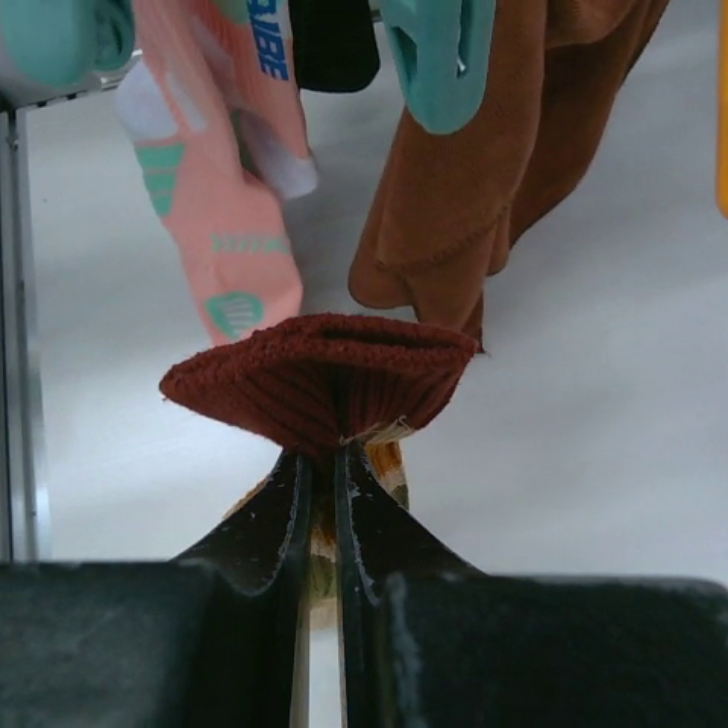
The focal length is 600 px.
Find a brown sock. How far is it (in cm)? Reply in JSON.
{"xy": [458, 196], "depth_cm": 28.2}
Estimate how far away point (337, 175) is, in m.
0.49
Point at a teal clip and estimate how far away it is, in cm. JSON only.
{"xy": [439, 37], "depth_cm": 10.0}
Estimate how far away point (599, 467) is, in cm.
38.9
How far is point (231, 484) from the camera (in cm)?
40.3
